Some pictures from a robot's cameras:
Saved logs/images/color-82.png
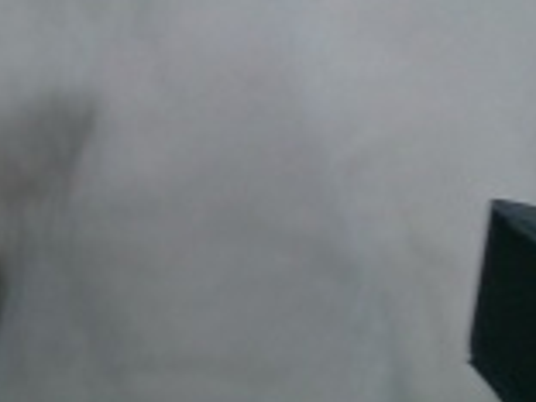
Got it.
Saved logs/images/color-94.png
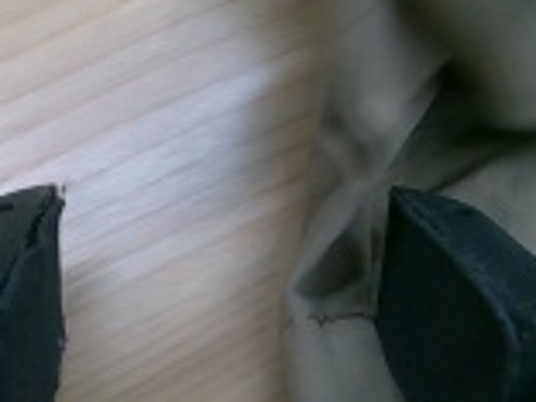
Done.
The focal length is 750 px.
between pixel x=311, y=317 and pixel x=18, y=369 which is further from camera Pixel x=311, y=317
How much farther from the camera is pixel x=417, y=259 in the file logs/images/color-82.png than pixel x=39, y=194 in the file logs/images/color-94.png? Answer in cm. 4.8 centimeters
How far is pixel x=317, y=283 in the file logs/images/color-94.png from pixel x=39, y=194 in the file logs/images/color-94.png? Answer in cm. 3.8 centimeters
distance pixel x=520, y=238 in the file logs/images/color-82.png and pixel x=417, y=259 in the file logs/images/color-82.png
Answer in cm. 4.6 centimeters
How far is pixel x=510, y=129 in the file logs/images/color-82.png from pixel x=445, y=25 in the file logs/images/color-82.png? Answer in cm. 2.9 centimeters
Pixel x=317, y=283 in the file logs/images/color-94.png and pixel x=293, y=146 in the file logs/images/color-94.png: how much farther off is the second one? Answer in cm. 2.6 centimeters
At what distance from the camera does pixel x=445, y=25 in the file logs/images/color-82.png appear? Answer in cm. 17.7 centimeters
